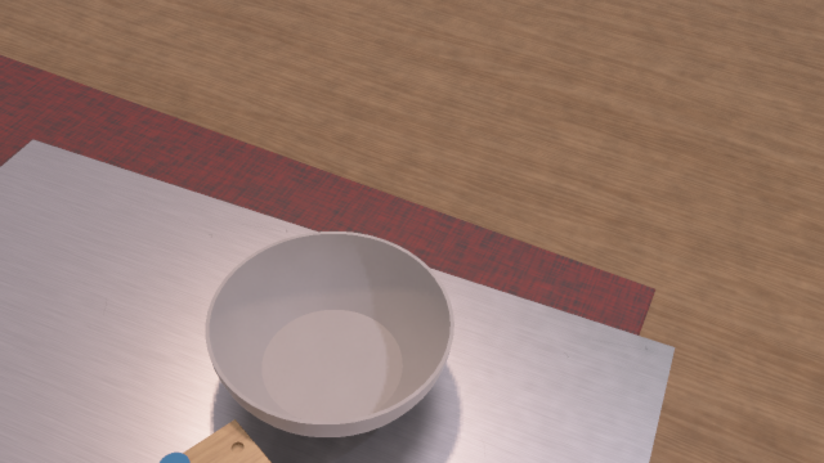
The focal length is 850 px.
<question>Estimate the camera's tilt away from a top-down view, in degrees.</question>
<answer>45 deg</answer>
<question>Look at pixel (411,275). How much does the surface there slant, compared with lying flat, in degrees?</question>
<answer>72 deg</answer>
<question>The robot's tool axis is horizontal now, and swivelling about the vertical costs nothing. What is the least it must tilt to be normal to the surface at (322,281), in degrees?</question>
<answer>40 deg</answer>
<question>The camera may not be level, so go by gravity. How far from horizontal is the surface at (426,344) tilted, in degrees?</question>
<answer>51 deg</answer>
